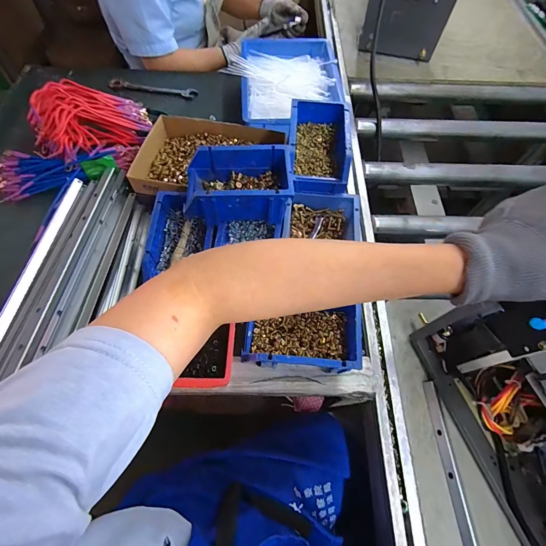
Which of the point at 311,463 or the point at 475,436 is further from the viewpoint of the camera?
the point at 311,463

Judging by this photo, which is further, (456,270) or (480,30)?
(480,30)

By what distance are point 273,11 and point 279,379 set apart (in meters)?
1.040

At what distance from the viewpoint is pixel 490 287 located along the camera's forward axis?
0.688 feet

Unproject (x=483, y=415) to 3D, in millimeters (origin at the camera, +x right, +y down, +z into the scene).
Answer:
(262, 177, 390)

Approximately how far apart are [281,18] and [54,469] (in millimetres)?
1157

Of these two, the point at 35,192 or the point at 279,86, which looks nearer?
the point at 35,192

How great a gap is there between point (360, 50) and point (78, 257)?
92.6 centimetres

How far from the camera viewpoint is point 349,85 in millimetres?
831

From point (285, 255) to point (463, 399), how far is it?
1.372ft

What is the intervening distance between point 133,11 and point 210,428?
3.415 ft

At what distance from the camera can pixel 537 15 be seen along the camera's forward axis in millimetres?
994

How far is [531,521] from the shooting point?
16.16 inches

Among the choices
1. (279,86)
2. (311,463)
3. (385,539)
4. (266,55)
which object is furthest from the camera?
(266,55)

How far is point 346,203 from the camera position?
536mm

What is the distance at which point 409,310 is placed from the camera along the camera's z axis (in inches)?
21.21

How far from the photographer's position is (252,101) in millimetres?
664

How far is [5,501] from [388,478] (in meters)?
0.445

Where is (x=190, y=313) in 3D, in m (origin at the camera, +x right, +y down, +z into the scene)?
(-0.058, 0.028, 0.219)

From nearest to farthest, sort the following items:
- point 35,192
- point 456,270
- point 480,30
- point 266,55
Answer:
point 456,270, point 35,192, point 266,55, point 480,30

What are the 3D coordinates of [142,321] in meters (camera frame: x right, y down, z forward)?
(-0.087, 0.032, 0.208)

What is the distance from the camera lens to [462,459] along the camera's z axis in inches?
17.19

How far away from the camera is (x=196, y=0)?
0.836m
